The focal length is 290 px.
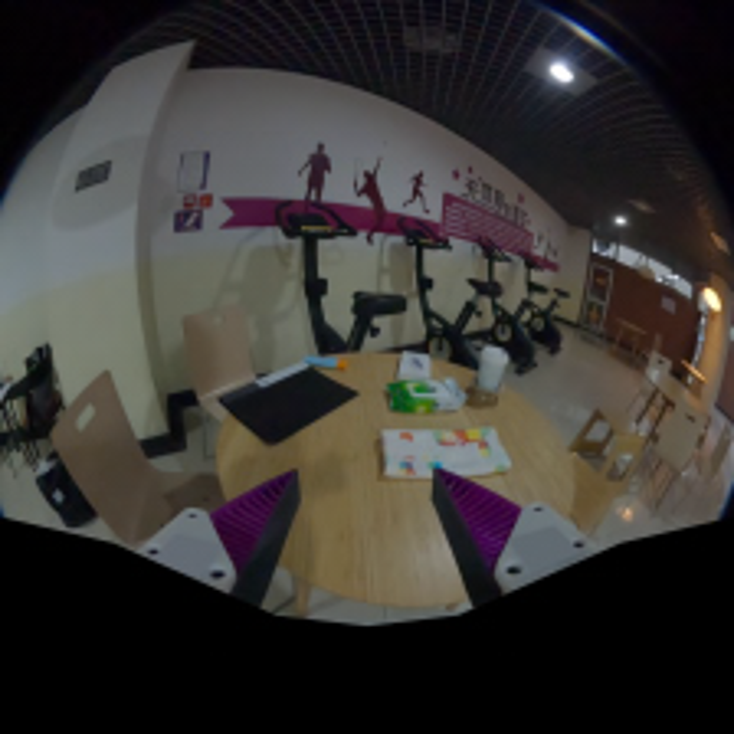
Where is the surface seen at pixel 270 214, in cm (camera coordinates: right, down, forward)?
(-69.7, -108.9, 177.6)

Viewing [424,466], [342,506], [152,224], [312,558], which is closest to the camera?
[312,558]

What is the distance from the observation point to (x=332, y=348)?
1787mm

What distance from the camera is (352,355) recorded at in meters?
1.059

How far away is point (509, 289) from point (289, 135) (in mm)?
3938

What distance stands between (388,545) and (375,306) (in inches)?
42.22

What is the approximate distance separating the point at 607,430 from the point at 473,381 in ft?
7.809

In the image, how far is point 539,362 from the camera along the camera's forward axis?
3.449 m

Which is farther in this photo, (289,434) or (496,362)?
(496,362)

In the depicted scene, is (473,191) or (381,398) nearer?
(381,398)

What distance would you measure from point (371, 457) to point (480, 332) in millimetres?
3800

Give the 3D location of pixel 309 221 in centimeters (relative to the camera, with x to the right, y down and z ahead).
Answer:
(-37.0, -93.0, 165.4)

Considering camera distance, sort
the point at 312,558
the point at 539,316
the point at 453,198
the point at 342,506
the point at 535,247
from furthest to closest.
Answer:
the point at 535,247, the point at 539,316, the point at 453,198, the point at 342,506, the point at 312,558

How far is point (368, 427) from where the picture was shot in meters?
0.677

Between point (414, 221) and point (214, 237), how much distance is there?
1.860 metres

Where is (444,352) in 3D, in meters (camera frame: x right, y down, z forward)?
(0.681, -0.121, 2.487)

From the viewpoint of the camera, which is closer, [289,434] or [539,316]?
[289,434]

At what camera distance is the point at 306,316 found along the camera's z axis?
2356 millimetres

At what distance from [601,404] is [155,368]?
4158mm

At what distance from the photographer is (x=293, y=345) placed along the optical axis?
2.404 m

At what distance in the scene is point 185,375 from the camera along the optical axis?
1.890 m

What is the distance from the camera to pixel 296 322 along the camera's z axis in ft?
7.635

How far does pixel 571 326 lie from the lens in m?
5.924
